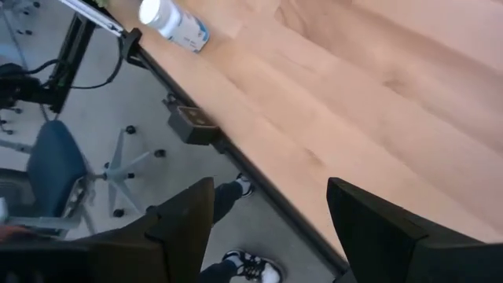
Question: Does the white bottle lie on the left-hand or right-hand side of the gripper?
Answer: left

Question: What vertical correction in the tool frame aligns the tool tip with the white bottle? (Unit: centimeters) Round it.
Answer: up: 8 cm

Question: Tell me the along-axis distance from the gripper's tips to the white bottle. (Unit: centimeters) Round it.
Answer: 26 cm

